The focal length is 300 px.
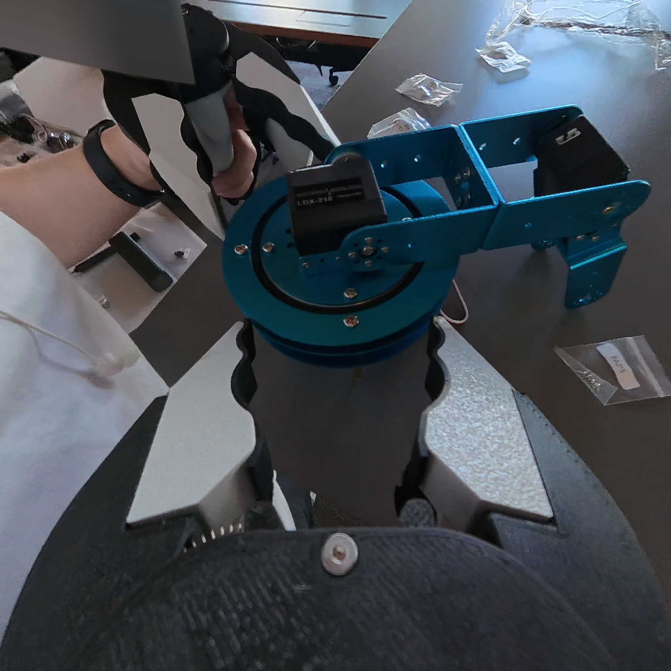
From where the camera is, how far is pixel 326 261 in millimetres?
139

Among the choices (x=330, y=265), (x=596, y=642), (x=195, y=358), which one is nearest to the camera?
(x=596, y=642)

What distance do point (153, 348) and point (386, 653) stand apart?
236 millimetres

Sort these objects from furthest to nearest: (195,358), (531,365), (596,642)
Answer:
(195,358) > (531,365) > (596,642)

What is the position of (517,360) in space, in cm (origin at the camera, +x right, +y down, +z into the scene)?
(12.0, 1.6, 19.4)

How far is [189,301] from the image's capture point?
24.3 cm

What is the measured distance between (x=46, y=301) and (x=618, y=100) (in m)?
0.507

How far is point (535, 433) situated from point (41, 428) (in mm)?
199

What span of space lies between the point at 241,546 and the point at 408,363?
165 mm

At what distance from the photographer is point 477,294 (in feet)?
0.717

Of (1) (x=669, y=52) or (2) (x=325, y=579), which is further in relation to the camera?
(1) (x=669, y=52)

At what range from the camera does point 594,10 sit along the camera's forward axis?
37.2 cm

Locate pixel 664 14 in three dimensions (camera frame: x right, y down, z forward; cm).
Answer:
(39.7, -38.5, 35.9)

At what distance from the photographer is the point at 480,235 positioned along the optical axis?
129mm

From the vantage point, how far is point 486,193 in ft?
0.406

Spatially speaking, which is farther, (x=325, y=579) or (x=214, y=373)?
(x=214, y=373)

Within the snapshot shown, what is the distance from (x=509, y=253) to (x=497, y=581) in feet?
0.783

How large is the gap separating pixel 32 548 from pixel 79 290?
153 millimetres

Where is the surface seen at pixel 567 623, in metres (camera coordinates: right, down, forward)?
(0.033, 0.041, 0.041)

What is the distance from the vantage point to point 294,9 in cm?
138.2

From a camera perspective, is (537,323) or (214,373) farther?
(537,323)

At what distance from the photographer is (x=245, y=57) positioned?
197mm

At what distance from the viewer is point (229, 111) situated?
0.229m
